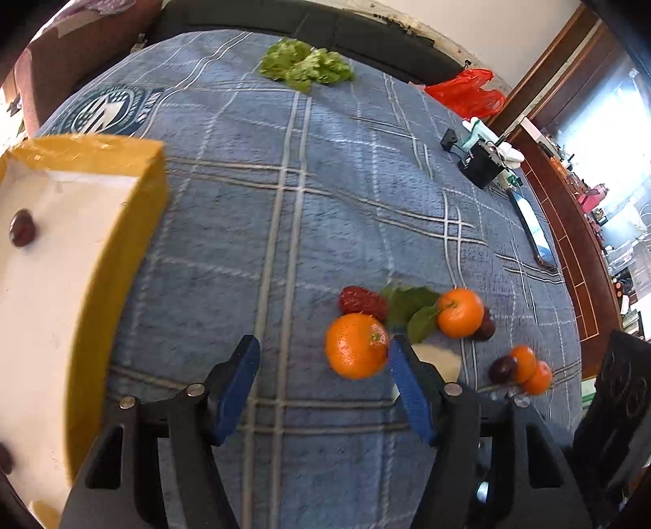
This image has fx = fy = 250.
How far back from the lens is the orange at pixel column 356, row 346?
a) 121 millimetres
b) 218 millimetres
a)
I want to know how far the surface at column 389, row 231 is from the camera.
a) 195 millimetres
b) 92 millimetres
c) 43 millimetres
a)
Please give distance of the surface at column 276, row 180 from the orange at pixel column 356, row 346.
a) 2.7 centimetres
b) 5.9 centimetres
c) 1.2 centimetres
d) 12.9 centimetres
d)
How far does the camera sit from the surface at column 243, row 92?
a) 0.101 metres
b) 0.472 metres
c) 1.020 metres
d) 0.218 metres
d)
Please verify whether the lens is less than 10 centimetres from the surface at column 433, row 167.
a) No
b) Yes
a)
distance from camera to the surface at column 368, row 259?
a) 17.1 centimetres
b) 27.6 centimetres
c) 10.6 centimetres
a)
